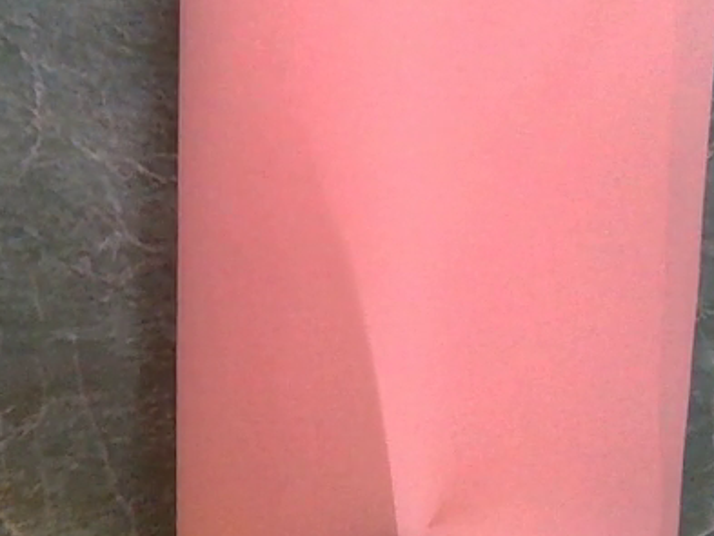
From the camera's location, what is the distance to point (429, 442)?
0.328 ft

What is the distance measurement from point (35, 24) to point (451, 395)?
72mm

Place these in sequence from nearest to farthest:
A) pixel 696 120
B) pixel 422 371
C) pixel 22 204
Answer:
1. pixel 22 204
2. pixel 422 371
3. pixel 696 120

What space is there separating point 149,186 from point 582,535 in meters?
0.086

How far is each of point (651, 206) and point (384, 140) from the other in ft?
0.171

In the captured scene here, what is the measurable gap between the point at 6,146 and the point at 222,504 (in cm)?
4.9

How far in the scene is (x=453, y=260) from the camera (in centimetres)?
10.3

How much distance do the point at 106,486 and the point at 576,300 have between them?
7.5 centimetres

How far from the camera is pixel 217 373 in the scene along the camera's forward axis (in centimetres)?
8.5

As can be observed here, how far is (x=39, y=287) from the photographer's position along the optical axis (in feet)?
0.261

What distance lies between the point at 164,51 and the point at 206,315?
33mm

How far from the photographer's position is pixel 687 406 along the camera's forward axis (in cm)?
13.0

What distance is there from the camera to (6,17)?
0.078 m

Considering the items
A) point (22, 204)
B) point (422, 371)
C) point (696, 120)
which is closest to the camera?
point (22, 204)

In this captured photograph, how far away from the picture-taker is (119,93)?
8.4 centimetres

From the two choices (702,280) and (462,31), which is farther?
(702,280)

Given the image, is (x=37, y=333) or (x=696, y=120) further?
(x=696, y=120)

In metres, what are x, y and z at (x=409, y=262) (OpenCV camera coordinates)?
(0.007, -0.001, 0.098)

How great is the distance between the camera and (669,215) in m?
0.126

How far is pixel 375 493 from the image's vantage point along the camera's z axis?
9.3cm

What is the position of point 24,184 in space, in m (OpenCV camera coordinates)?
(-0.038, -0.010, 0.079)

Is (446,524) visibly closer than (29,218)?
No

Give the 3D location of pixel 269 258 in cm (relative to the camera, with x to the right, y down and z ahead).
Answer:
(-1.1, -0.1, 8.7)
